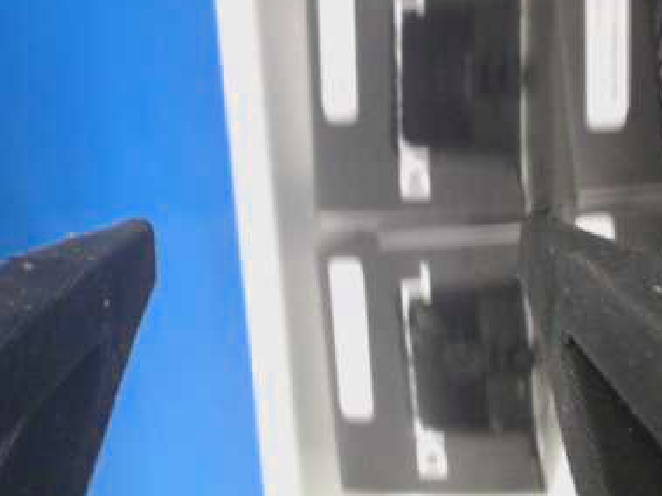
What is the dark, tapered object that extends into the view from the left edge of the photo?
A gripper finger

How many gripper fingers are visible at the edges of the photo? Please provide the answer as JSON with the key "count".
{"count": 2}

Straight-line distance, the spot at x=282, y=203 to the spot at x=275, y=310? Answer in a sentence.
In the real scene, the spot at x=282, y=203 and the spot at x=275, y=310 are separated by 2.8 centimeters, point to point.

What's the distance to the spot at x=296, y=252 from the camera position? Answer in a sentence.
Along the camera's viewing axis, the spot at x=296, y=252 is 28.6 centimeters out.

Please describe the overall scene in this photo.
The photo is a blurry close view of dark rectangular items with white strips, arranged within a pale, light-coloured frame. A bright blue surface lies to the left. Dark gripper fingers extend into the view from the left and right sides.

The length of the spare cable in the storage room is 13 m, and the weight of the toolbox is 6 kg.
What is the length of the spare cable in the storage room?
13 m

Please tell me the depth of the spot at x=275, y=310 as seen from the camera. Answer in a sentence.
The camera sees the spot at x=275, y=310 at a depth of 29.1 centimeters.

